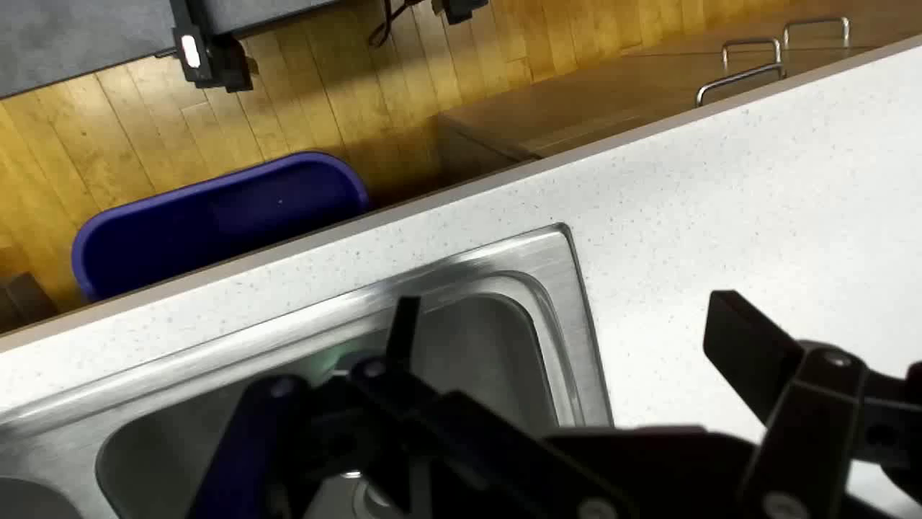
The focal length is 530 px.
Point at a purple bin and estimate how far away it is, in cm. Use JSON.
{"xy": [222, 217], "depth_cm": 102.5}
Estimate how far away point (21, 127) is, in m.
1.016
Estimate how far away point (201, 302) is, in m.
0.368
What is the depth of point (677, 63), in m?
0.926
